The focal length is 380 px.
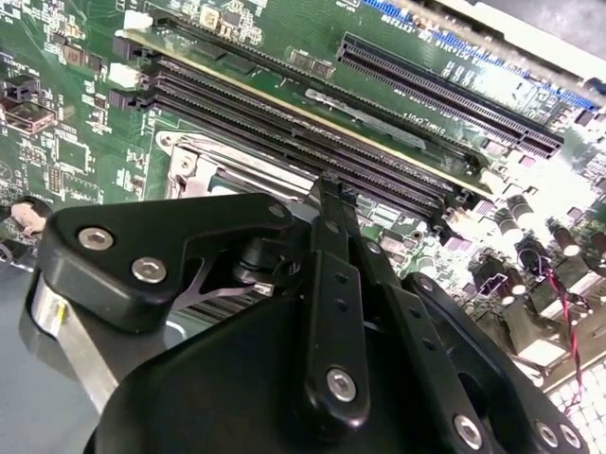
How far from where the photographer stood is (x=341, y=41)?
13.7 cm

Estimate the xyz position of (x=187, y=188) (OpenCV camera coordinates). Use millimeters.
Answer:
(-54, -17, 178)

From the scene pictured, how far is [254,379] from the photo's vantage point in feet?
0.211

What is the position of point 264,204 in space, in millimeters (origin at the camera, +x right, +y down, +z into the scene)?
(-11, -6, 111)

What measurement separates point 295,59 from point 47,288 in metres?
0.114

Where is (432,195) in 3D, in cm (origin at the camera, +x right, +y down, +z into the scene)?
(5.7, -1.3, 16.3)

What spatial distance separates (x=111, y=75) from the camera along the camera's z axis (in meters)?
0.140

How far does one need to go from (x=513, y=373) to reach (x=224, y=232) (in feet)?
0.260

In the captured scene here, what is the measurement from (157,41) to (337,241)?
0.086m

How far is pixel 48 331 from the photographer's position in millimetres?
76

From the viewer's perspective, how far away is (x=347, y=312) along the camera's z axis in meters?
0.080

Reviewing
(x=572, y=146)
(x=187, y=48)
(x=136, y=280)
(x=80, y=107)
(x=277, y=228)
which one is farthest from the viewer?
(x=80, y=107)

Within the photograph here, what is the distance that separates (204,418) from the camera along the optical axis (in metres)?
0.055

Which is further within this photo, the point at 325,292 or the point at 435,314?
the point at 435,314

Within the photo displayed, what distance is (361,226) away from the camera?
0.182 metres

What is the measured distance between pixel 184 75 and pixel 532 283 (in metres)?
0.188

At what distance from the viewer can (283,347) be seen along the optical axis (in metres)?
0.073

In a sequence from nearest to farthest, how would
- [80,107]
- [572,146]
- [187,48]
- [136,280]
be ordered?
[136,280]
[187,48]
[572,146]
[80,107]

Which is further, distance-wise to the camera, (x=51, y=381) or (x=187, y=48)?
(x=51, y=381)

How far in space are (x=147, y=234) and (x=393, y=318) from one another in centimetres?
5.9

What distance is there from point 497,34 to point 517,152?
9.2 cm

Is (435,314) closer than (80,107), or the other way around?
(435,314)

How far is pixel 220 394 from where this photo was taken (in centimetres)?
5.9
